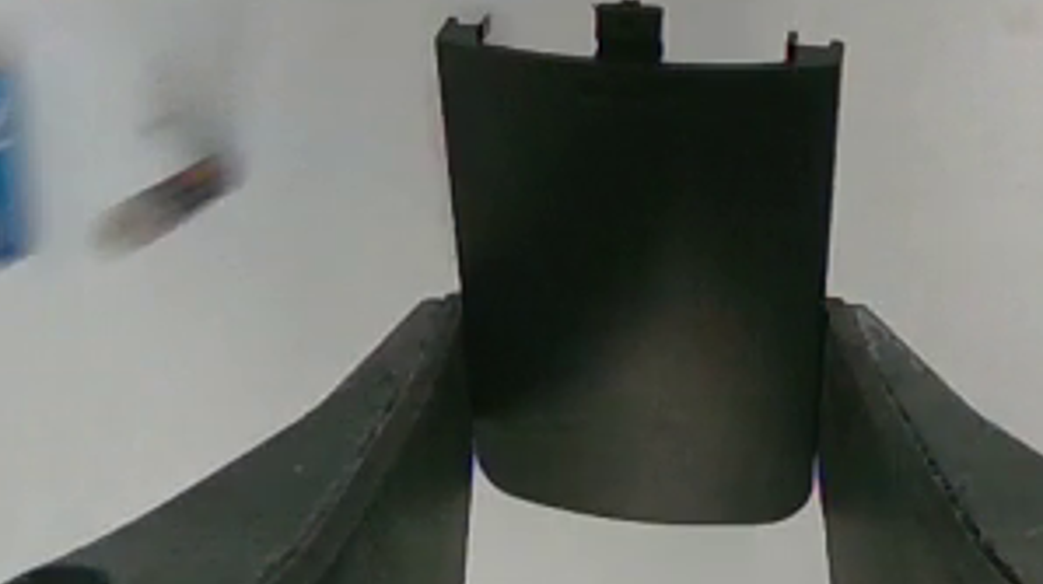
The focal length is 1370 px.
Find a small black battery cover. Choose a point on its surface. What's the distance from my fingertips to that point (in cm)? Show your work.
Where the fingertips would meet: pixel (648, 334), depth ≈ 14.9 cm
Small black battery cover: pixel (638, 271), depth ≈ 13.7 cm
Ahead = object depth - fingertip depth = 13.7 - 14.9 = -1.2 cm
Right of the fingertips ≈ -0.1 cm
Down from the fingertips ≈ -0.8 cm
Straight-line distance = √(ahead² + right² + down²) = √((-1.2)² + (-0.1)² + (-0.8)²) = 1.4 cm
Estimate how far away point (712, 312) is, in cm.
13.8
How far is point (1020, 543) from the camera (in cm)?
8.3
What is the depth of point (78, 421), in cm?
32.4
